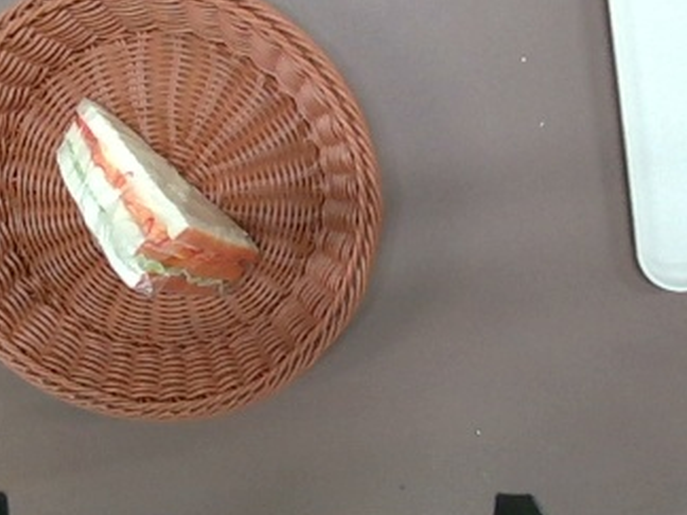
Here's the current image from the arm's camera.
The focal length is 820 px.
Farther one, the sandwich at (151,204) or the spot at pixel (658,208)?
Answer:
The spot at pixel (658,208)
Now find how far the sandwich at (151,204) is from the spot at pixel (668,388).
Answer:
Roughly 16.0 in
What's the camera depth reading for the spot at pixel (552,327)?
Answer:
Roughly 23.8 in
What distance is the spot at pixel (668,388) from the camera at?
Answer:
Roughly 24.4 in
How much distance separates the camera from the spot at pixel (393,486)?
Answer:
Roughly 25.0 in
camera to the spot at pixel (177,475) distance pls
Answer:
Roughly 24.8 in
